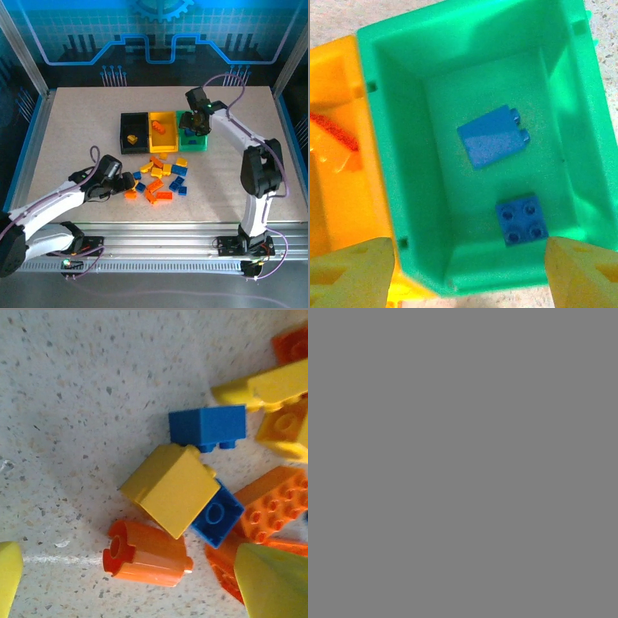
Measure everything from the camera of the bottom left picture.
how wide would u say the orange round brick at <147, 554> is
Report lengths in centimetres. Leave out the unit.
3.0
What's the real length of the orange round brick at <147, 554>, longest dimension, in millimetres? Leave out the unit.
47
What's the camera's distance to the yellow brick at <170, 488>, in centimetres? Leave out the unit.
12.7
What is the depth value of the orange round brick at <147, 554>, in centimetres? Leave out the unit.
12.8
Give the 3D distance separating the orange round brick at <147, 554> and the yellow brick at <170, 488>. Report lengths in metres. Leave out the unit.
0.036
